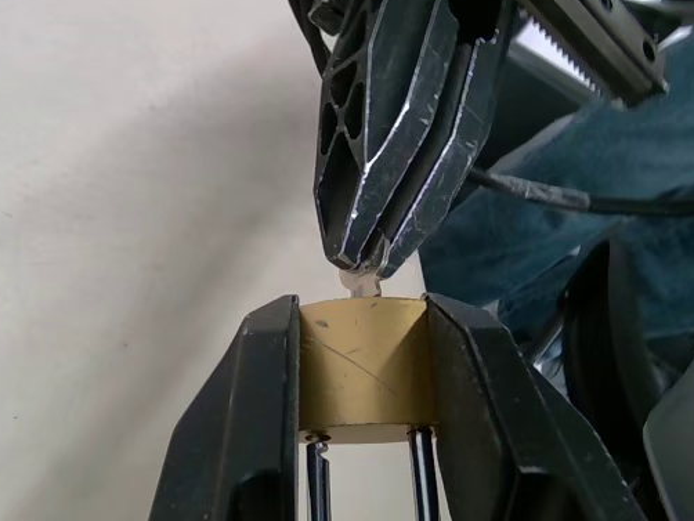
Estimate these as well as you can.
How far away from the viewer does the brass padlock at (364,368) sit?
approximately 8.7 centimetres
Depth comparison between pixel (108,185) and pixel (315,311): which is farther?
pixel (108,185)
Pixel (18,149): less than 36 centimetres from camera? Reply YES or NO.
YES
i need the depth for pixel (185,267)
approximately 23.6 centimetres
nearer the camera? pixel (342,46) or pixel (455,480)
pixel (455,480)
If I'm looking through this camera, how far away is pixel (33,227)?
approximately 21.4 centimetres
